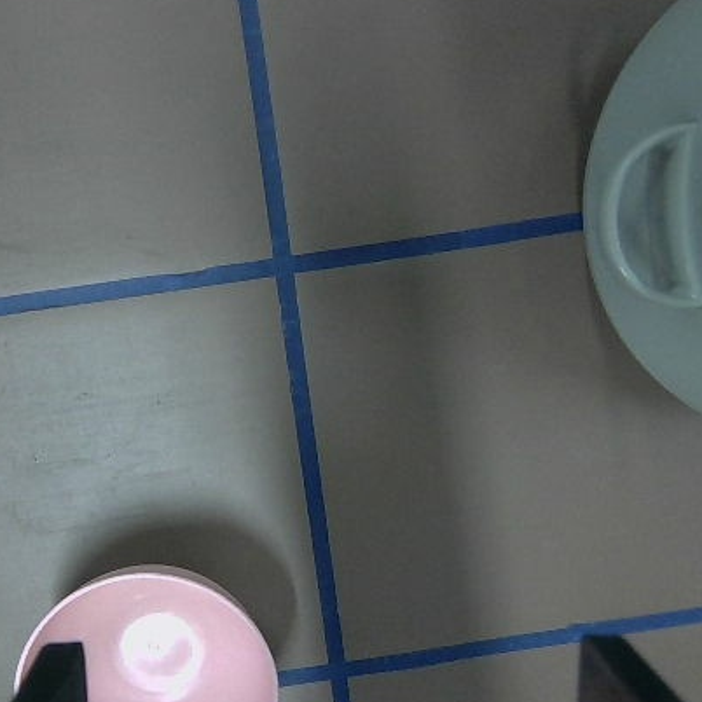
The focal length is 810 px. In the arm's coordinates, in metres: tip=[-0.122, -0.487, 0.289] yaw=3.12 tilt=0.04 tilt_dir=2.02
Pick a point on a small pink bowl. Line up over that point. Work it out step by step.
Small pink bowl: at (182, 678)
Where the gripper would land: (276, 397)
Gap right in the image ≈ -0.055 m
Gap up in the image ≈ -0.160 m
Image right, in the arm's axes = (cos(yaw), sin(yaw)) = (cos(3.12), sin(3.12)) = (-1.000, 0.022)
Image up, in the arm's axes = (-sin(yaw), cos(yaw)) = (-0.022, -1.000)
Move = gap right × image right + gap up × image up = -0.055 × (-1.000, 0.022) + (-0.160) × (-0.022, -1.000) = (0.059, 0.159) m
New position = tip + move = (-0.122, -0.487) + (0.059, 0.159) = (-0.063, -0.328) m
Distance to move = √(0.059² + 0.159²) = 0.170 m
Already lined up (within 0.02 m)? 0.170 ≥ 0.02, so no
